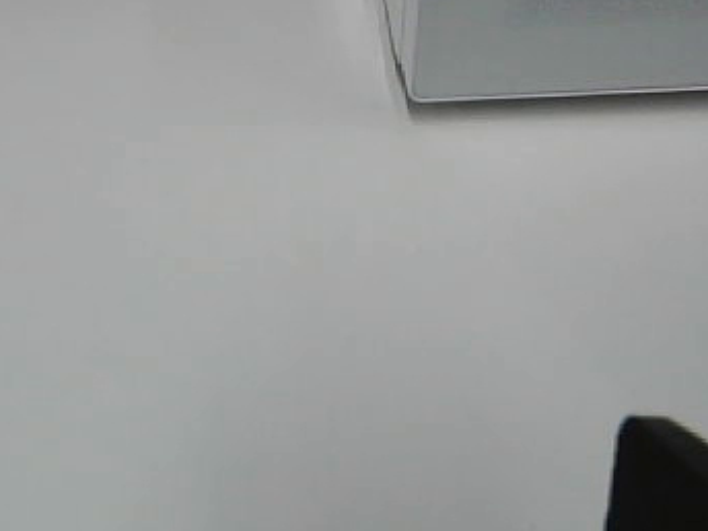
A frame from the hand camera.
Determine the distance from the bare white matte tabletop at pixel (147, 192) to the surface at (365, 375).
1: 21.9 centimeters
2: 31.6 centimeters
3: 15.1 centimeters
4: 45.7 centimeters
3: 15.1 centimeters
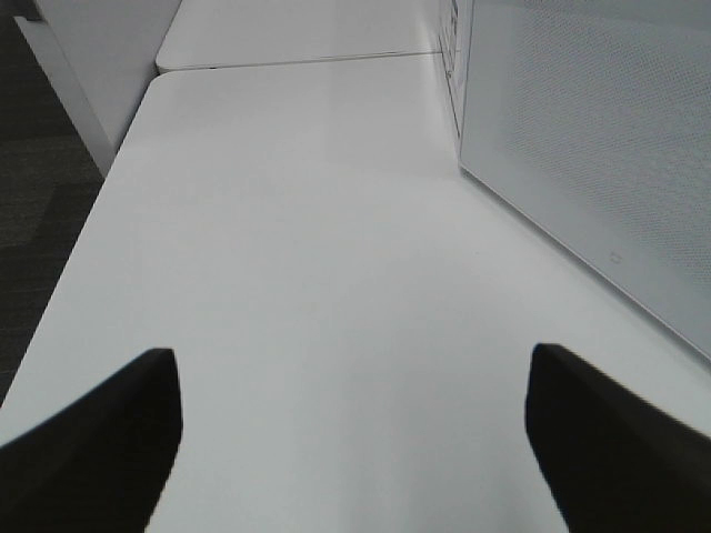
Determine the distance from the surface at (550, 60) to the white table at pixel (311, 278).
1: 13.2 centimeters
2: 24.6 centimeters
2: 24.6 centimeters
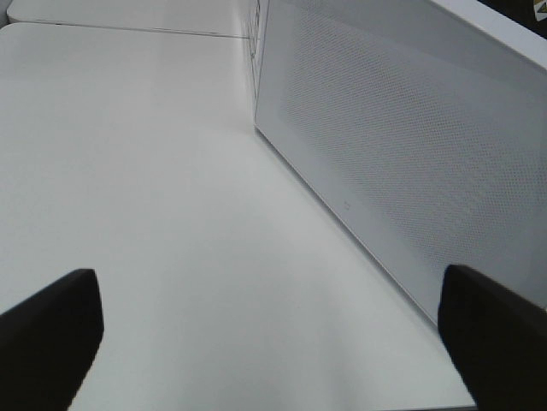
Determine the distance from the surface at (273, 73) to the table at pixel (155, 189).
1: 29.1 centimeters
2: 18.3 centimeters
2: 18.3 centimeters
